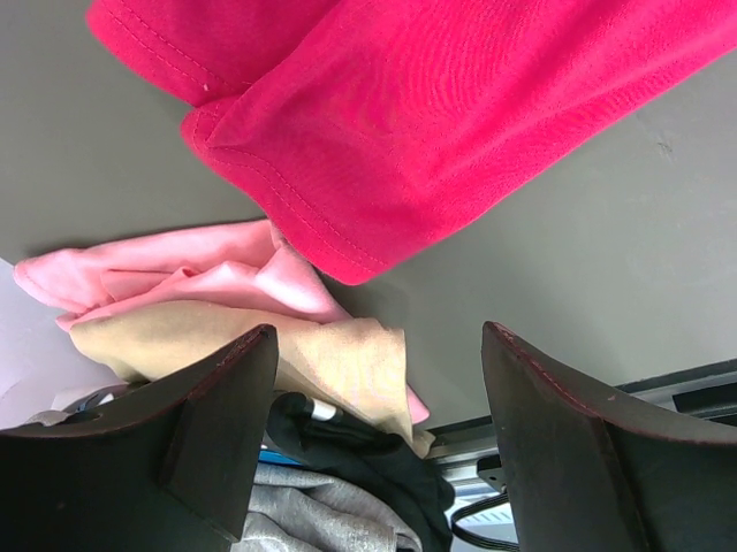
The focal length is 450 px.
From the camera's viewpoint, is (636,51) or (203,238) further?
(203,238)

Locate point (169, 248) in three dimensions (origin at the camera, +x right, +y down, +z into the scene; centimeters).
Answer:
(-11.0, -1.5, 24.0)

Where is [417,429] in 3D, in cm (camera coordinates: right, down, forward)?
(3.2, 11.5, 33.6)

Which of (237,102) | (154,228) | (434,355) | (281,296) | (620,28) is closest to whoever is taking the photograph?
(620,28)

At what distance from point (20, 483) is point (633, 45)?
0.530 ft

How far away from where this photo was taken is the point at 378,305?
0.819 ft

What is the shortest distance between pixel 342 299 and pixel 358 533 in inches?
4.60

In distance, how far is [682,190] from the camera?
0.170 metres

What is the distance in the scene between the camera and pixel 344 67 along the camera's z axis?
142 mm

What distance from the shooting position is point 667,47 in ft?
0.412

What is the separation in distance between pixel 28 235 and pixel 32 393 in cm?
14.0

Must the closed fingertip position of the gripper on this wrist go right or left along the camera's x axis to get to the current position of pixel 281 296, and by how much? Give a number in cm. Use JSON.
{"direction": "left", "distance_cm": 4.5}

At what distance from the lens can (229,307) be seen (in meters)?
0.235

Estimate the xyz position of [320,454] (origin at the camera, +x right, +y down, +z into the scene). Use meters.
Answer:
(-0.025, 0.084, 0.211)

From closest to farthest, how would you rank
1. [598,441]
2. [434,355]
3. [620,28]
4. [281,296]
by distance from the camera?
[598,441] → [620,28] → [281,296] → [434,355]

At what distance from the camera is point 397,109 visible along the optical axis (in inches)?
5.93

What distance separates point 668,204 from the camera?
17.5 centimetres

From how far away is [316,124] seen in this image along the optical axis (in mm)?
158

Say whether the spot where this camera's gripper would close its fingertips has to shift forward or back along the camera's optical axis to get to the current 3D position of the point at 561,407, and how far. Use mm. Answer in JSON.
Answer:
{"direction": "back", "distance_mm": 67}

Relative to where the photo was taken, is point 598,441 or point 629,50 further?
point 629,50

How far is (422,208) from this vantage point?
0.594 feet

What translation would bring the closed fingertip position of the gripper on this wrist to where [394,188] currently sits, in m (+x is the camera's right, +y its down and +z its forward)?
(0.007, -0.053, 0.025)

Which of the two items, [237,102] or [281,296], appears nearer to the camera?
[237,102]

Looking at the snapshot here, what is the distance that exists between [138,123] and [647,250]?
0.228 m

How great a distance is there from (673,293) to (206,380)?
0.206m

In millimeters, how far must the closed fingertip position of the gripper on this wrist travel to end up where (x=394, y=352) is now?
71

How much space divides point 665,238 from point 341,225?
0.135m
